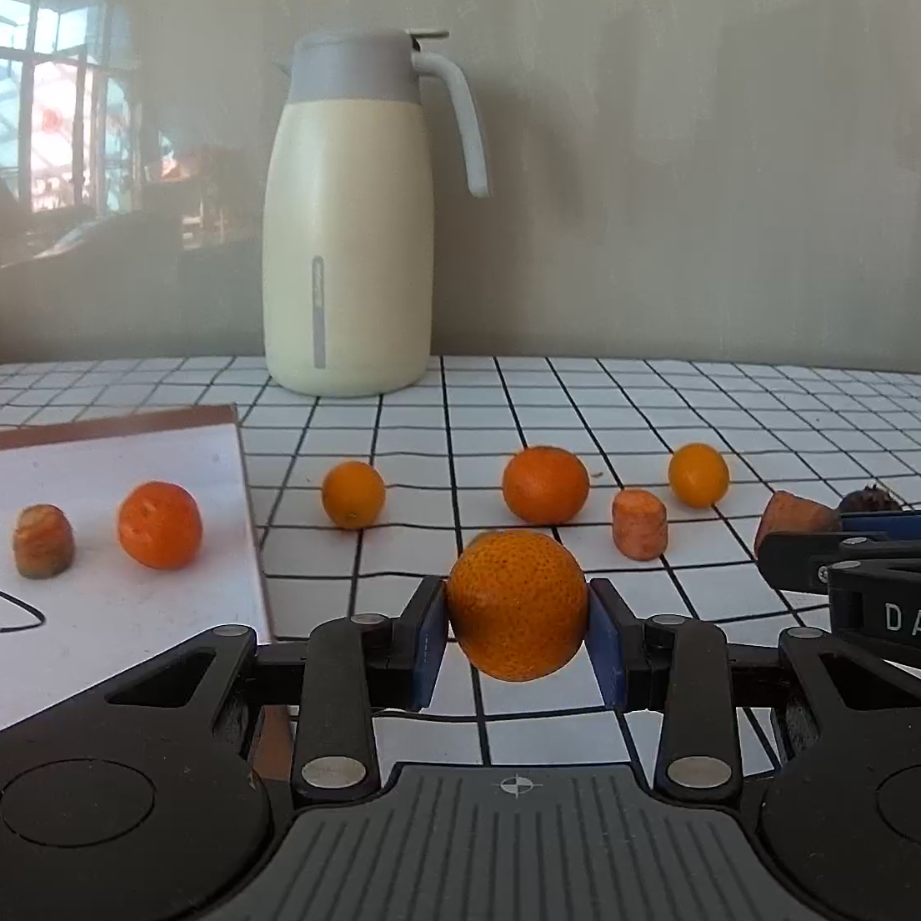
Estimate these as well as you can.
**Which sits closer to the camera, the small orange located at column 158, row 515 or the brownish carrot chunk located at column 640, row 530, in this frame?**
the small orange

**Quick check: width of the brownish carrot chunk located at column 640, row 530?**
26 millimeters

